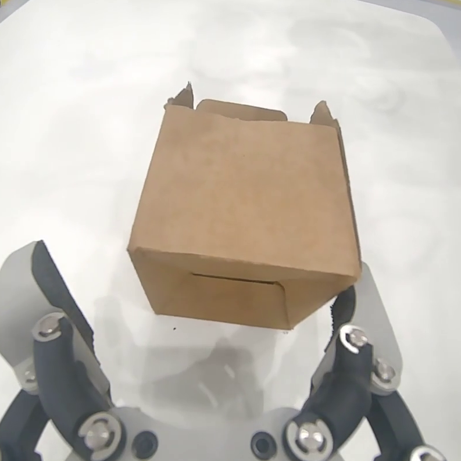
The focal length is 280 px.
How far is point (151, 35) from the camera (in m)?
0.32
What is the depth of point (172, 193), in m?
0.10
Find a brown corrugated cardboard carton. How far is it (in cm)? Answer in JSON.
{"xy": [244, 231], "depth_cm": 9.8}
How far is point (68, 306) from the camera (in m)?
0.09
